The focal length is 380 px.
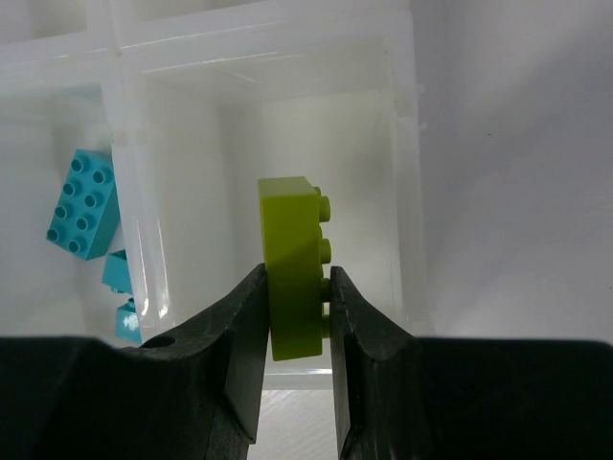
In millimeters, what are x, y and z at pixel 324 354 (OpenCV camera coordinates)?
(5, 66, 197)

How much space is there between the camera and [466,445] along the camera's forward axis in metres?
0.028

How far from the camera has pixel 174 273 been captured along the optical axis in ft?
0.552

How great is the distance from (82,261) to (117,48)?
6.45 inches

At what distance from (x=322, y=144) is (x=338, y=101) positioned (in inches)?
1.03

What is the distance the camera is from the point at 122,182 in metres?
0.163

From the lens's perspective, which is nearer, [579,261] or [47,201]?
[579,261]

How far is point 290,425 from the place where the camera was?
9.97 inches

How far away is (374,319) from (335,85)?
0.145 meters

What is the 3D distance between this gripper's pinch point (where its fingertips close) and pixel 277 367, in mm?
81

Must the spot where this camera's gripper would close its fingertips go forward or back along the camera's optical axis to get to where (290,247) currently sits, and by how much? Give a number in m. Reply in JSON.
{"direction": "back", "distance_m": 0.018}

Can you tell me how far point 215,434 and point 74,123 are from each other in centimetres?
23.2

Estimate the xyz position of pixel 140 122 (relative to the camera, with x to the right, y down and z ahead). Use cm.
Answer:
(-7.2, -4.4, 15.5)

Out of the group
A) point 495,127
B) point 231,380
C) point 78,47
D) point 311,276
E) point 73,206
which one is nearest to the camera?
point 231,380

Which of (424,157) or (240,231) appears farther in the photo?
(240,231)

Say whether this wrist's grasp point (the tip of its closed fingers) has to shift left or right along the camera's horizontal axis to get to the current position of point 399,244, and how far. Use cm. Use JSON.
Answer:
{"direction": "right", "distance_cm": 4.0}

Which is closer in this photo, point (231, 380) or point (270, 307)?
point (231, 380)

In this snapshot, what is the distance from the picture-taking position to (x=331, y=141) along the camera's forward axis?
0.222 meters

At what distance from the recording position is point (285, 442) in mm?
256

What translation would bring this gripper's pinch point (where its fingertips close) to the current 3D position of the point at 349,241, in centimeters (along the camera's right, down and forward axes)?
(2.6, -1.1, 8.0)

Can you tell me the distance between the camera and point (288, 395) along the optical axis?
0.819 feet

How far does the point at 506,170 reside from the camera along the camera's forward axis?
8.27 inches

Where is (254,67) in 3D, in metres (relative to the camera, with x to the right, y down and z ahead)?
(-0.025, -0.066, 0.154)

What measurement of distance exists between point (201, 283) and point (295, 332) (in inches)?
2.94

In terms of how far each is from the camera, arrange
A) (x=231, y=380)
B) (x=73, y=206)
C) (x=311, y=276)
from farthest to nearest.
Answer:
(x=73, y=206) → (x=311, y=276) → (x=231, y=380)

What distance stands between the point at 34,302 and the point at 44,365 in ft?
0.822

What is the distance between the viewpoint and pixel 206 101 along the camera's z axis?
0.203 meters
